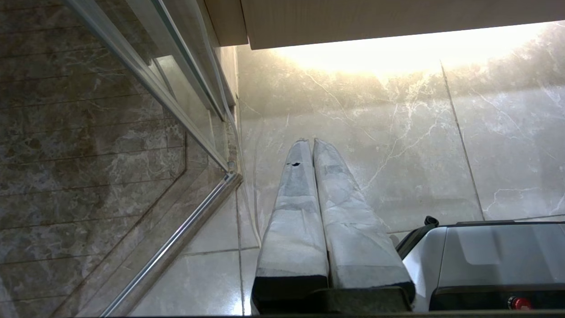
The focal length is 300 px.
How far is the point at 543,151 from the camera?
720 millimetres

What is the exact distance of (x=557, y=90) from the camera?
768mm

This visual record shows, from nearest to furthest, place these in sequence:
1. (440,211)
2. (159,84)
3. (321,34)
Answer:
(159,84) < (321,34) < (440,211)

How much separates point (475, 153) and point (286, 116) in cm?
47.4

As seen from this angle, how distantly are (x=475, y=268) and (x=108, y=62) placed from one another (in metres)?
0.85

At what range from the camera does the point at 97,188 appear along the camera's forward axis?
64.3 centimetres

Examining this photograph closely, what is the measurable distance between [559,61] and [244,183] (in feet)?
2.95

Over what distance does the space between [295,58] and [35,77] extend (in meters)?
0.65

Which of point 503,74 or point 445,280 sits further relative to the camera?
point 503,74

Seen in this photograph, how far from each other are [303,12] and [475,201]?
57.4 centimetres

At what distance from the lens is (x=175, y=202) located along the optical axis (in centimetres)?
63.3

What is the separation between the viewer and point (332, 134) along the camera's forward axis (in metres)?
0.73

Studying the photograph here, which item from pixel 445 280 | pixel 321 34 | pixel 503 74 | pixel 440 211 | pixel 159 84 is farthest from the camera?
pixel 503 74

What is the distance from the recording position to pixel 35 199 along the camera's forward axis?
64.0cm

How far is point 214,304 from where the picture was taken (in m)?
0.59

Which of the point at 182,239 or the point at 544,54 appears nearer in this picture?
the point at 182,239

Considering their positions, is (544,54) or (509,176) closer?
(509,176)

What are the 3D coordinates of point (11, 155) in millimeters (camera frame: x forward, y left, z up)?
(673, 616, 8)

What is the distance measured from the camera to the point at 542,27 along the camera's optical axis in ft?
2.52

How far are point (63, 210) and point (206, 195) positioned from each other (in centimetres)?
30.7

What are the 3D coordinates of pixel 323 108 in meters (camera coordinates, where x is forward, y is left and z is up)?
(0.748, -0.101, 0.127)

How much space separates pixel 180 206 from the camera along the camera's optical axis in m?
0.63

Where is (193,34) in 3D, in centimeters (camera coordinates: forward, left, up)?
(45.2, 13.6, 19.0)
